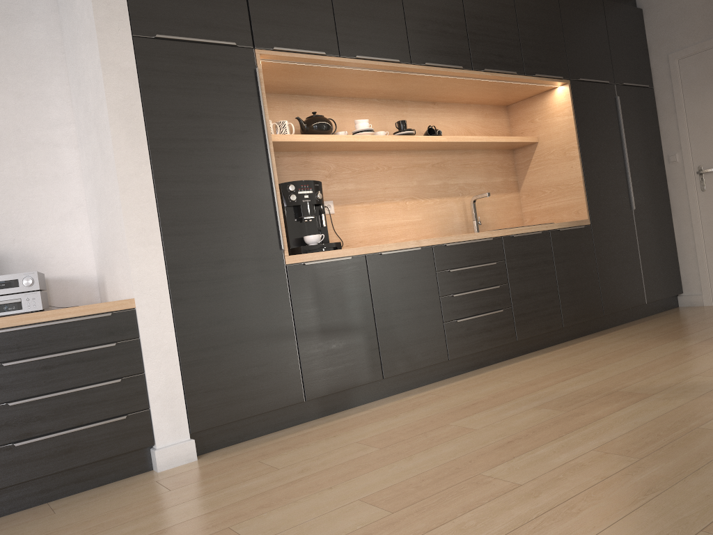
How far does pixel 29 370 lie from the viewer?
240 cm

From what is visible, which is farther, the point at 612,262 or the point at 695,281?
the point at 695,281

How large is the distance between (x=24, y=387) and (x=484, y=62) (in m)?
3.27

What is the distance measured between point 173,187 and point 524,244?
94.6 inches

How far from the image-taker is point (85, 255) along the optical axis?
311 centimetres

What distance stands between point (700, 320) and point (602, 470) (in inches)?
121

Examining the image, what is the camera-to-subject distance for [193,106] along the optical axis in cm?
287

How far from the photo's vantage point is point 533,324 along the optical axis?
13.6ft

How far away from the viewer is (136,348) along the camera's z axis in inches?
104

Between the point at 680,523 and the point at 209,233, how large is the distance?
215 centimetres

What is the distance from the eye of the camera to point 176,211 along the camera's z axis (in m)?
2.79

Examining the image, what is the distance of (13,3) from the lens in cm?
301

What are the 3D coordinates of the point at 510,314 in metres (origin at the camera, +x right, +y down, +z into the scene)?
(1.00, 0.31, 4.02)

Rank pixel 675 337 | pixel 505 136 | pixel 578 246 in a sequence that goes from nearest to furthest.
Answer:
pixel 675 337 < pixel 578 246 < pixel 505 136

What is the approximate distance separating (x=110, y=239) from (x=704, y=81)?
4.69 m

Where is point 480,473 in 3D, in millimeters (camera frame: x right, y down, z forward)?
(415, 692, 2076)

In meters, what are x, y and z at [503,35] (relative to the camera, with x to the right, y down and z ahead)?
(1.00, -1.58, 4.21)

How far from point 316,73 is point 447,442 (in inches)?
86.0

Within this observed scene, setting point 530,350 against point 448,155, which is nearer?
point 530,350

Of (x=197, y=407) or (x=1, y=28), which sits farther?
(x=1, y=28)

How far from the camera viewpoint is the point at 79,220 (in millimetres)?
3103

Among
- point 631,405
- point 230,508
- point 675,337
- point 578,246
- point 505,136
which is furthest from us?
point 505,136

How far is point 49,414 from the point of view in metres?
2.42
